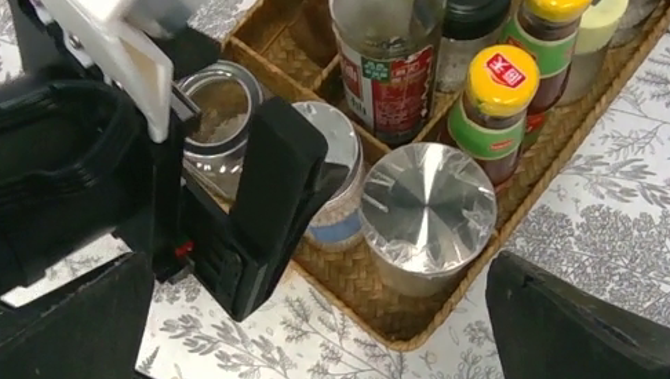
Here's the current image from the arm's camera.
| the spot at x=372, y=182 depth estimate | 30.9 cm |
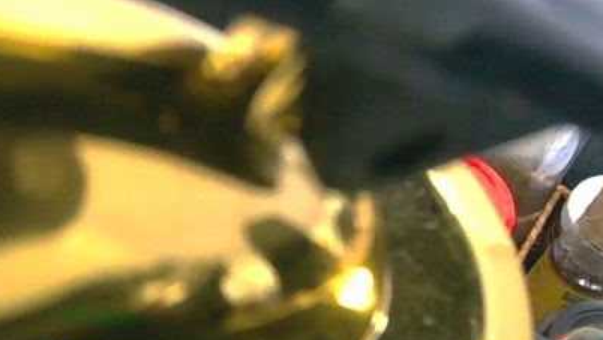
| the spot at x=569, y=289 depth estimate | 30.5 cm |
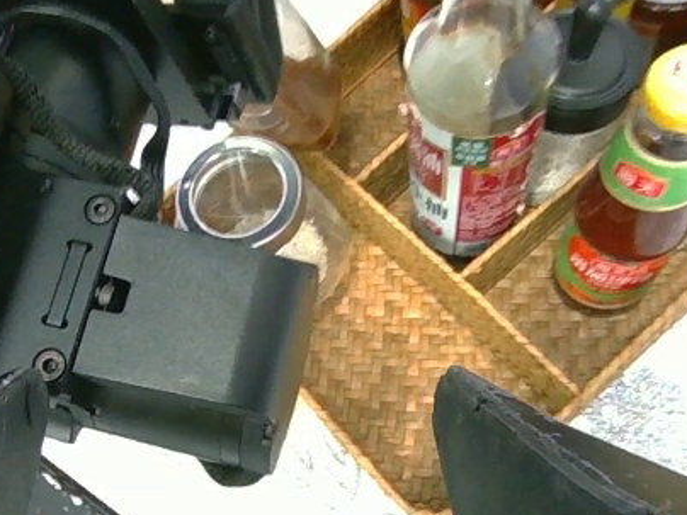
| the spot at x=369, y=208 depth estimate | 43.1 cm |
